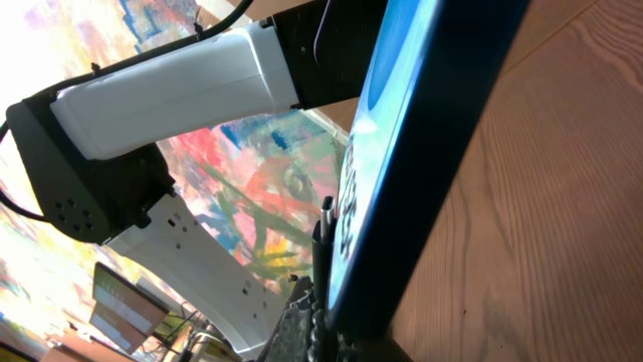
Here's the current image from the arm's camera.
| farther target (the surface at 115,202, the surface at 564,118) | the surface at 564,118 |
| the surface at 447,85 depth from viewpoint | 0.04 m |
| the surface at 497,234 depth | 0.41 m |
| lens-to-surface at 627,93 distance | 0.38 m |
